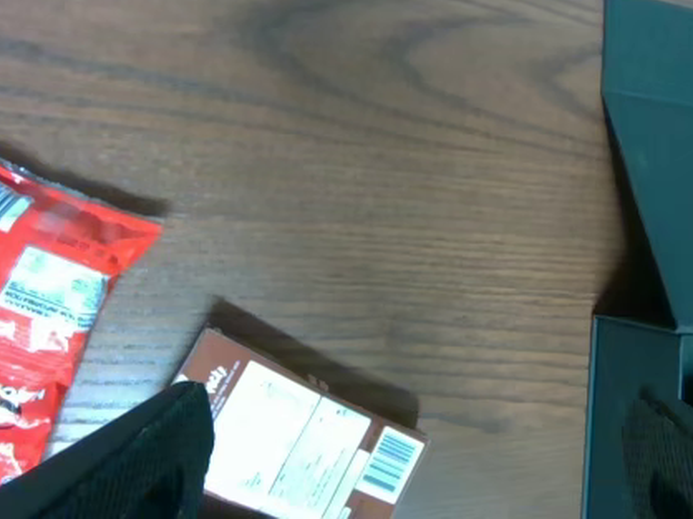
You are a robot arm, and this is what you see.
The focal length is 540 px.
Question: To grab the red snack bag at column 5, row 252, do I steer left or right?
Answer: left

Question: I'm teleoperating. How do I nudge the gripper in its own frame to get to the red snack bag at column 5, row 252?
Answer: left by 19.2 cm; down by 5.2 cm; forward by 14.8 cm

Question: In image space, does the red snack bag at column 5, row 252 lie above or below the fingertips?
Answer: above

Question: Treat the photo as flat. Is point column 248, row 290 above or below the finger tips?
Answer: above

